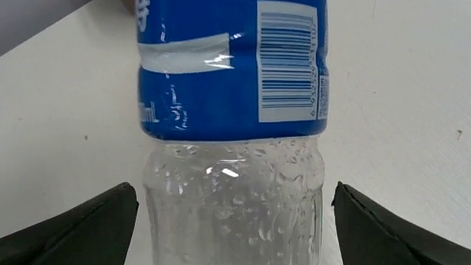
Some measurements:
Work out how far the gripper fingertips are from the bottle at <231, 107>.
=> 51 mm.
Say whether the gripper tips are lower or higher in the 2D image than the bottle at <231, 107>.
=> Lower.
